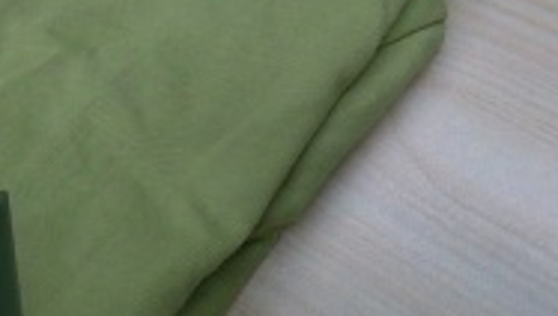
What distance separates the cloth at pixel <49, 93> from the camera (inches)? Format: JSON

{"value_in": 6.4}

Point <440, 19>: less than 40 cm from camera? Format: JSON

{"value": true}

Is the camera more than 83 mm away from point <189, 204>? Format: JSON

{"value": true}

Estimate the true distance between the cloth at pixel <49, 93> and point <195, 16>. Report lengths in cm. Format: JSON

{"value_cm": 4.3}

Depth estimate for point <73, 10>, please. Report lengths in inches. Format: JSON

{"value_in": 7.1}

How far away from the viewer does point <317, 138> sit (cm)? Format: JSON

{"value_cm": 15.6}

